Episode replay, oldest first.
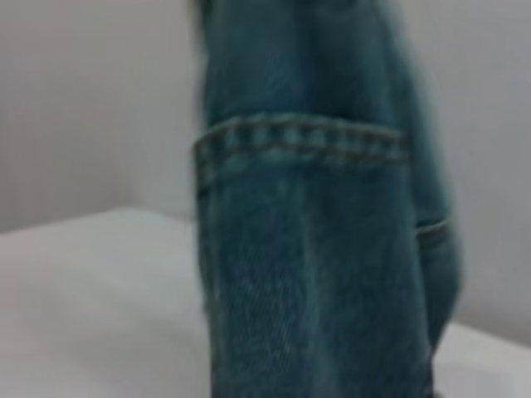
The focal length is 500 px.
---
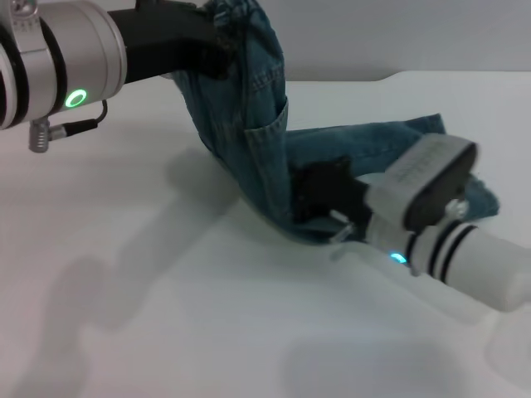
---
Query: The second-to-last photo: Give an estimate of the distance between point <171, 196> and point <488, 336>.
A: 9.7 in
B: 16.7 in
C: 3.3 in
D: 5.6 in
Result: B
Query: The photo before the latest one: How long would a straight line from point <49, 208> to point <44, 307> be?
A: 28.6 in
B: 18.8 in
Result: B
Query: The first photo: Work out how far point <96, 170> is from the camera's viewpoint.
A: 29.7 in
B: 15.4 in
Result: A
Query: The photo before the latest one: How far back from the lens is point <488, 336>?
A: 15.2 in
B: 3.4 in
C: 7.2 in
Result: A
